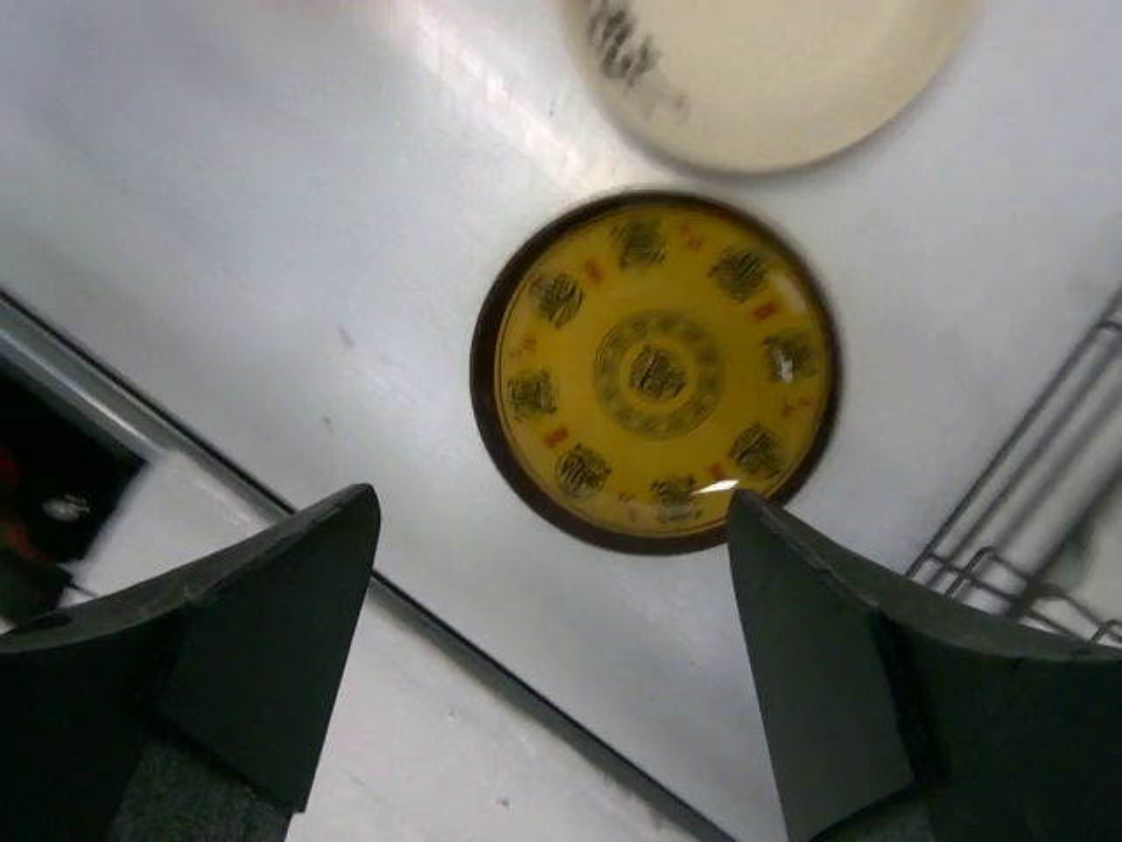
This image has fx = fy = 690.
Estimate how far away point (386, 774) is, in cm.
34.8
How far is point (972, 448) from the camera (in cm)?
28.8
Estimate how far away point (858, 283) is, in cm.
28.0
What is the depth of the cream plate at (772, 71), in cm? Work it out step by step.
Physical size ≈ 12.3 cm
Opposite edges: (593, 87), (924, 87)
Apparent size = 924 − 593 = 331 px
Distance from the camera = focal length × physical size / apparent size = 690 × 12.3 / 331 = 25.6 cm
